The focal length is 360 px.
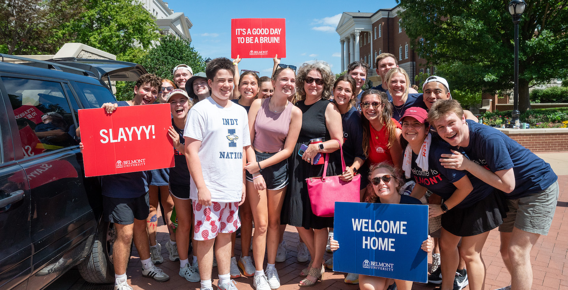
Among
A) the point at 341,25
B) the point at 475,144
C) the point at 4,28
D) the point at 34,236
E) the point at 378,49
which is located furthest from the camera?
the point at 341,25

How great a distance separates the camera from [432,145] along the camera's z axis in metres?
3.04

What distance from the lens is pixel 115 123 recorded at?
10.6 ft

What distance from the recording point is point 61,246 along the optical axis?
104 inches

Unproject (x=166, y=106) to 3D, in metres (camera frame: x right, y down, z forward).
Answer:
(-1.10, -0.36, 3.37)

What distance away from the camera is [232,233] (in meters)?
3.87

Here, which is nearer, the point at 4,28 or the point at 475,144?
the point at 475,144

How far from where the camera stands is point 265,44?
679 centimetres

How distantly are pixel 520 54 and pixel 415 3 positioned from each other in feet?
21.1

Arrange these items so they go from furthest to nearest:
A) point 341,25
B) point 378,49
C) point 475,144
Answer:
point 341,25 > point 378,49 > point 475,144

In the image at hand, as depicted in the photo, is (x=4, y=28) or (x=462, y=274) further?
(x=4, y=28)

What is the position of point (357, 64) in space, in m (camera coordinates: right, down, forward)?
(1.00, -1.09, 4.90)

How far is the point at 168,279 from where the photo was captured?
12.9ft

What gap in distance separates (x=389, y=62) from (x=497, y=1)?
14.5 meters

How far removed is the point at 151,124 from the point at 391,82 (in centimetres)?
258

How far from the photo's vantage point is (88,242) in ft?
10.2

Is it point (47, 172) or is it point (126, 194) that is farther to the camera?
point (126, 194)

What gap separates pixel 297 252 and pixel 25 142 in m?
3.23

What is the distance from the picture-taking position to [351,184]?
3498 millimetres

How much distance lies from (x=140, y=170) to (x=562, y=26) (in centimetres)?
1891

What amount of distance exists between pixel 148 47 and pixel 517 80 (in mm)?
22501

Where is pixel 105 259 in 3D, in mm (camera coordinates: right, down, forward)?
(-1699, 1085, 3434)

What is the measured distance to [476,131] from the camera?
112 inches
